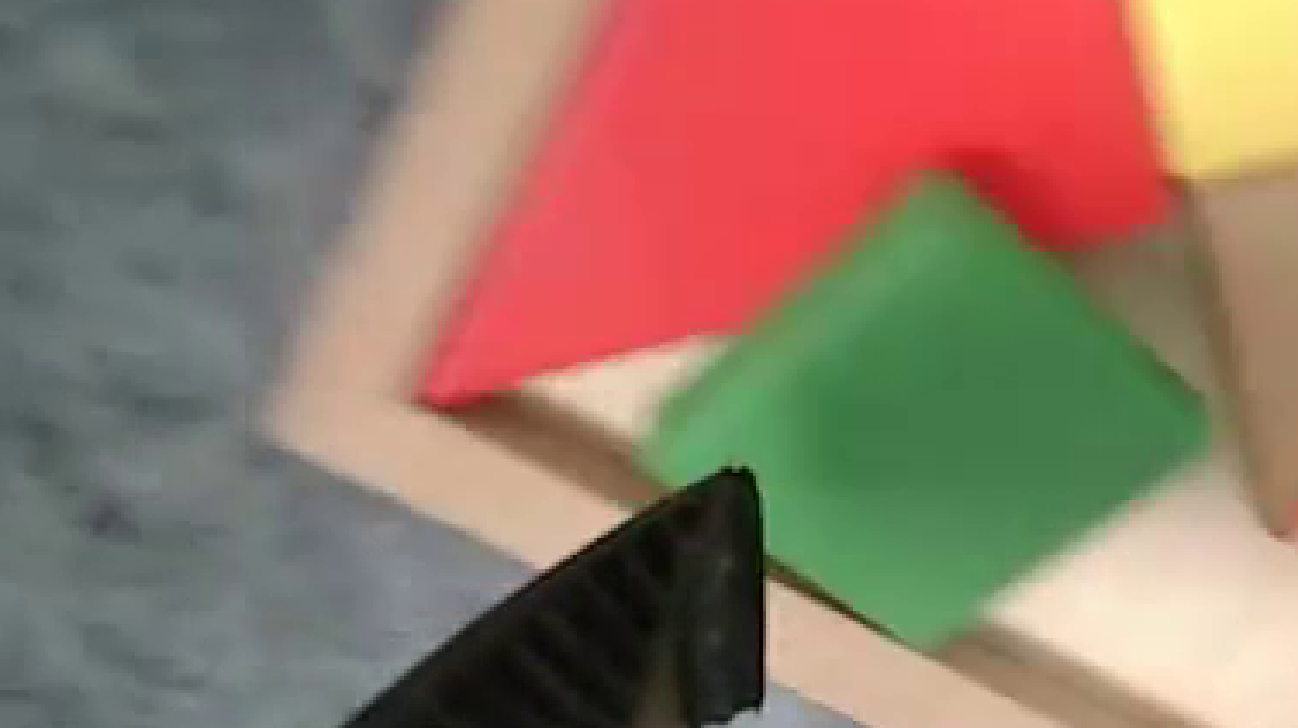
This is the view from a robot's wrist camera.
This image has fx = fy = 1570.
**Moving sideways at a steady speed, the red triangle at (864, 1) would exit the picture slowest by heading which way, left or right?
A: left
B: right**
A: left

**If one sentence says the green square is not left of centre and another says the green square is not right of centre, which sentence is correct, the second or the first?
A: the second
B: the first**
B: the first

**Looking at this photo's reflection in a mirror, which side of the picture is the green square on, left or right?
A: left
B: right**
A: left

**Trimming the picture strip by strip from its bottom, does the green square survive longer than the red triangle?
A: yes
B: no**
B: no

